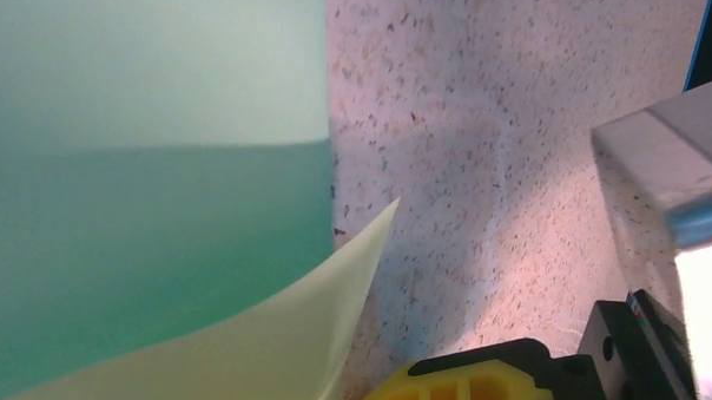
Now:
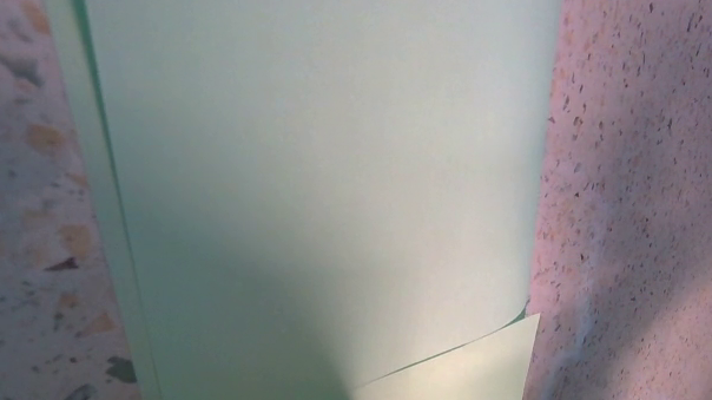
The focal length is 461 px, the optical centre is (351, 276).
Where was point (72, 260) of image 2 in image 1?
out of view
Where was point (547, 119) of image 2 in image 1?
out of view
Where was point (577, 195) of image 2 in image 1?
[390, 28]
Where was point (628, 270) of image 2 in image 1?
[485, 149]
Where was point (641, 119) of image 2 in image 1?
out of view
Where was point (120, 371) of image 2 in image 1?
out of view
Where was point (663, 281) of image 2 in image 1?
[532, 171]
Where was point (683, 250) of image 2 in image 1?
[553, 139]
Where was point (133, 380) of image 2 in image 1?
out of view
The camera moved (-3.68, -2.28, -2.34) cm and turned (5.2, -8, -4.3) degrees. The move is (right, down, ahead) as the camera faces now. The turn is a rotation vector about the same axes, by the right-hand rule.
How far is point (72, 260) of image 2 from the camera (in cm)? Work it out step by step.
In image 1: out of view, so can't triangulate
Estimated depth ~ 5.3 cm
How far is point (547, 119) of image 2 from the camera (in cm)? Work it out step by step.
In image 1: out of view, so can't triangulate
Estimated depth ~ 11.1 cm
